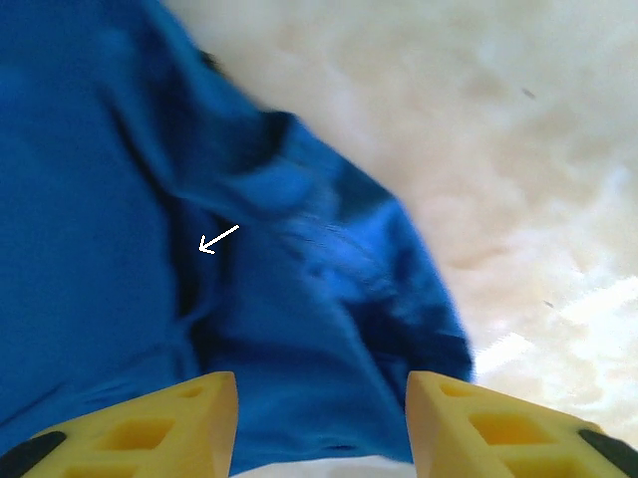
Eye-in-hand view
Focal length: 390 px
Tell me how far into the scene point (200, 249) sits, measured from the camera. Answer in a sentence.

Point (200, 249) lies at roughly 17.6 cm from the camera.

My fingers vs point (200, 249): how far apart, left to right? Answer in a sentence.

The lateral offset of point (200, 249) from the gripper fingertips is 5.3 cm left.

